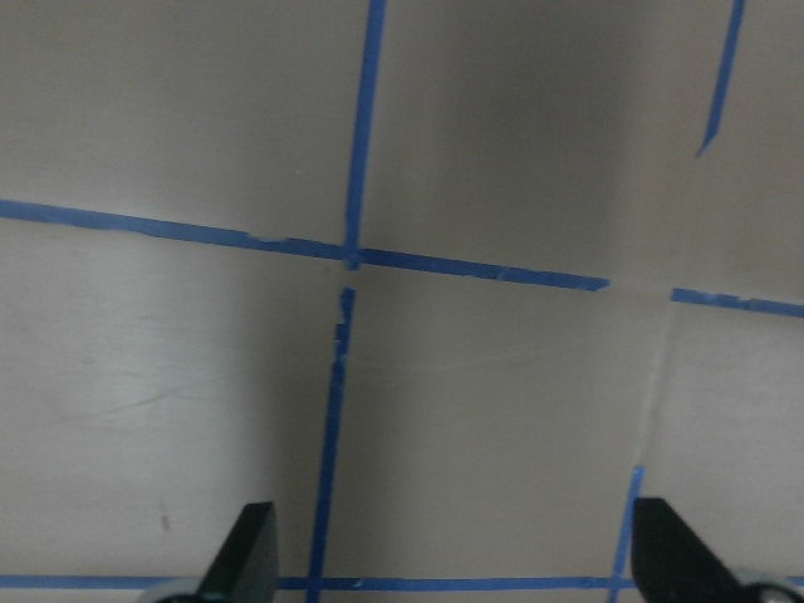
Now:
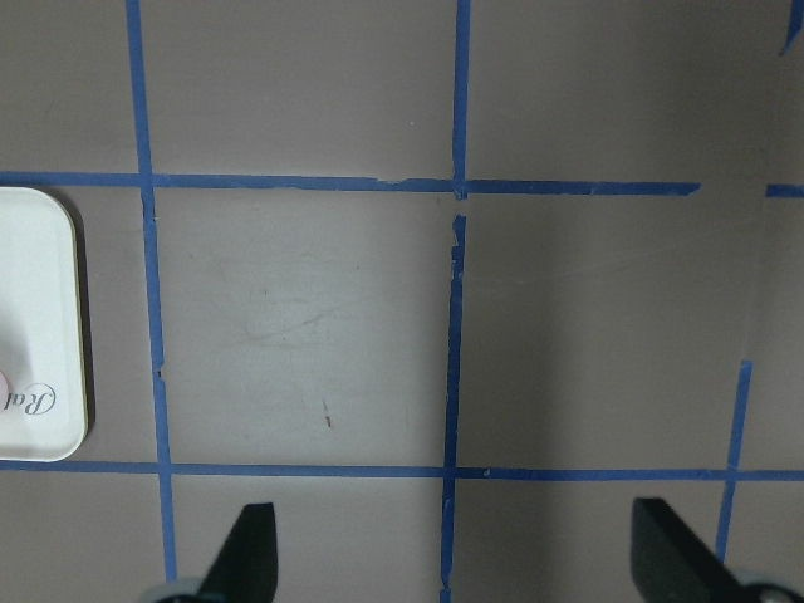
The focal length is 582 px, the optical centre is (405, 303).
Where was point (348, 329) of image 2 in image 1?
[198, 414]
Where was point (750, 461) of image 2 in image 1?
hidden
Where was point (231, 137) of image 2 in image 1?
[59, 162]
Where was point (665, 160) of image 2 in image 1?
[578, 249]
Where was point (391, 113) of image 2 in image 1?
[274, 159]
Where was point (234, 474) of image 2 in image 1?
[30, 587]
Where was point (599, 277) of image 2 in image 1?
[498, 369]
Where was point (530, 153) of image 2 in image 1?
[435, 226]
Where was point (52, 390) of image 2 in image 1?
out of view
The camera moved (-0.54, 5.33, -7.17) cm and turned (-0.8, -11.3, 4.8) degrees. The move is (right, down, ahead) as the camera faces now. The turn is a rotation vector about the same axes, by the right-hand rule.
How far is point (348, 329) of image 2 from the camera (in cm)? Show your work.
Same point in image 1: (198, 414)
Lens distortion: small
Corrected for the turn = (198, 414) rotated by (0.8, 11.3, -4.8) degrees = (330, 412)
Shift in y = 412 - 329 = 83 px
Pixels from centre = 412 - 303 = 109 px
Depth = (focal length * move down - pixels from centre * move ahead) / shift = (582 * 5.33 - 109 * (-7.17)) / 83 = (3102.06 - (-781.53)) / 83 = 3883.59 / 83 = 46.8 cm
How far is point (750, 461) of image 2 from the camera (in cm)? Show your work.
Same point in image 1: hidden, so can't triangulate
Estimated depth: about 49.5 cm
